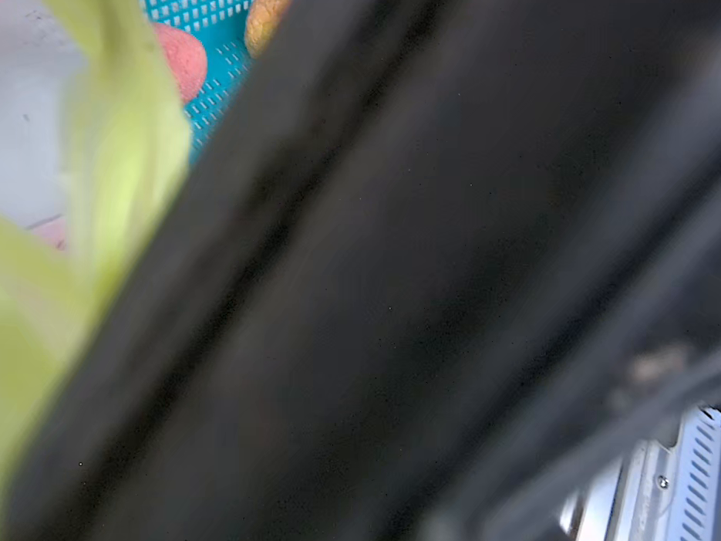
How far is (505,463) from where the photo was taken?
0.307 feet

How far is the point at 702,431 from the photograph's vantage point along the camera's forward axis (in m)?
0.519

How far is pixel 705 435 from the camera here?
517 millimetres

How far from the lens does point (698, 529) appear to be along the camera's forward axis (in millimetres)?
477

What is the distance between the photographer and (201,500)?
0.090 meters
